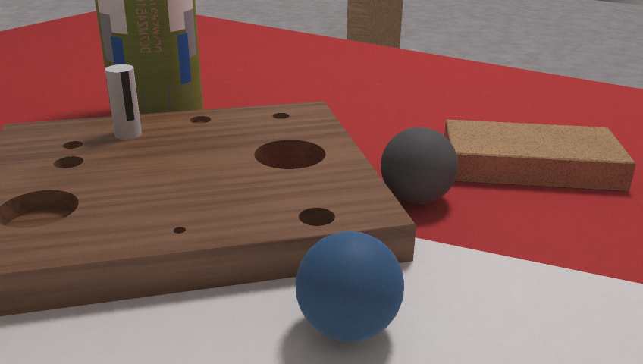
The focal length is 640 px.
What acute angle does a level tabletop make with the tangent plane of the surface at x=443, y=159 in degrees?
~61 degrees
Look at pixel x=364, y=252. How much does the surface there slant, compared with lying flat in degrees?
~23 degrees
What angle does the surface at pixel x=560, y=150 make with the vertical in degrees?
~90 degrees
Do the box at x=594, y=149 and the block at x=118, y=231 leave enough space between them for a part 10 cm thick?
no
